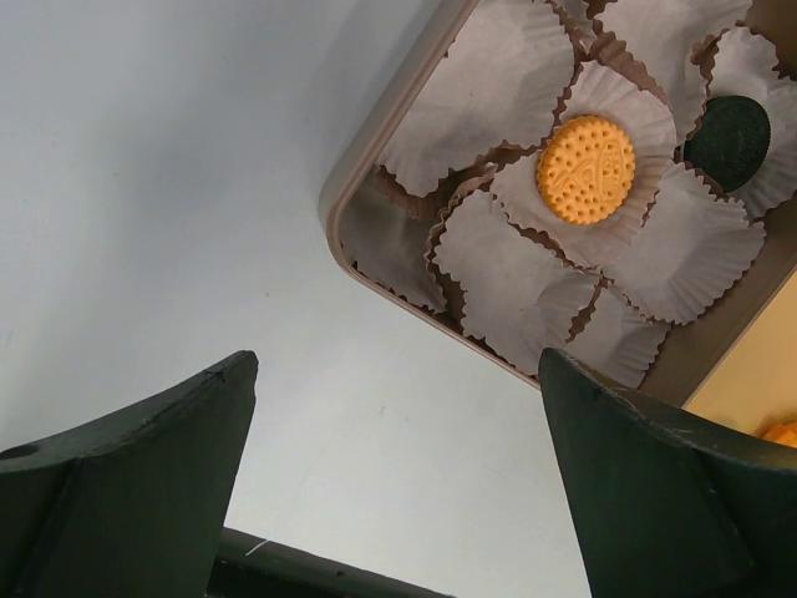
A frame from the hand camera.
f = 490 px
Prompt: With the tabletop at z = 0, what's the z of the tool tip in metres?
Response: About 0.088 meters.

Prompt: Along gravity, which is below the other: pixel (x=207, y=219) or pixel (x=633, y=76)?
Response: Pixel (x=207, y=219).

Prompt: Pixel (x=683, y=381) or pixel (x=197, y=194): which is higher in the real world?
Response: Pixel (x=683, y=381).

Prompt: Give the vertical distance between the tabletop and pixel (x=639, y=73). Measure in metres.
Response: About 0.029 meters.

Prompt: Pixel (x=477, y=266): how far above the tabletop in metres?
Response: About 0.023 meters.

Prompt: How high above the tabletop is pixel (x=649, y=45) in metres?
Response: About 0.019 meters.

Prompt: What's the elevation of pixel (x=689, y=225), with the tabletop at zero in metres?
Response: About 0.016 meters.

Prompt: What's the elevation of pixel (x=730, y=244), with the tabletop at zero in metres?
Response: About 0.028 meters.

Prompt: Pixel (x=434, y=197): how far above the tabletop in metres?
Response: About 0.018 meters.

